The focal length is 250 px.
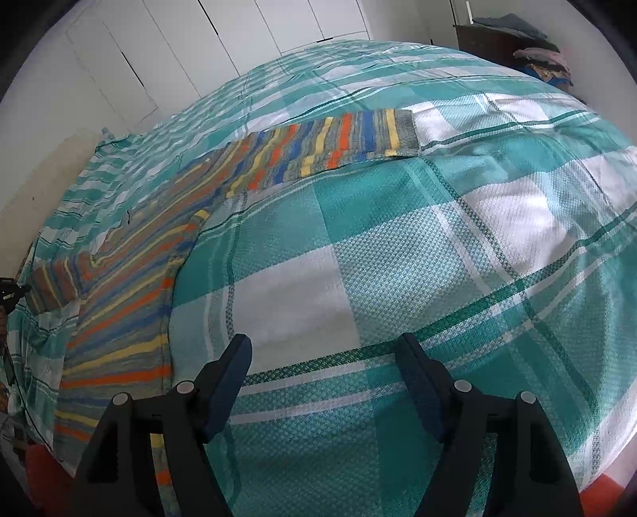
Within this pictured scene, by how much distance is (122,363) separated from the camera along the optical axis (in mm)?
171

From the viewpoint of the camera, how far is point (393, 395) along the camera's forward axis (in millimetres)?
97

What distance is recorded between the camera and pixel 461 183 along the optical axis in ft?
0.50

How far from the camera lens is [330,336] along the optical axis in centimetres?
12.5

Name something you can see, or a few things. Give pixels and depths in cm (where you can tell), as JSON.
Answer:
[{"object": "dark dresser", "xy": [489, 35]}, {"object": "bed", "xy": [438, 259], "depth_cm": 12.9}]

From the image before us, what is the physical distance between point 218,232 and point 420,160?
0.19 metres

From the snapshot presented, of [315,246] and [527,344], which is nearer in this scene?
[527,344]

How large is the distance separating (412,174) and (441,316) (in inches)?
4.60

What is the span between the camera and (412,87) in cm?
25.9

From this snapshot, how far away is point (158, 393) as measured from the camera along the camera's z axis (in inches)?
5.46

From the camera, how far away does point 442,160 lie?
17.1cm

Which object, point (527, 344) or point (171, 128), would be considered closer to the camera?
point (527, 344)

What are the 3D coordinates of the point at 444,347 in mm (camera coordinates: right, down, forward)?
(58, 35, 103)

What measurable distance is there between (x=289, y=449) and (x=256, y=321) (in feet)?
0.26

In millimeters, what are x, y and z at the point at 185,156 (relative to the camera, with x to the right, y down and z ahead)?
(-295, -255, 427)

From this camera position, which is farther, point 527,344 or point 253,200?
point 253,200

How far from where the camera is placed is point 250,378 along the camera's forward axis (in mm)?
125

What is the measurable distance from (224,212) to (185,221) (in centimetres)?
6.9
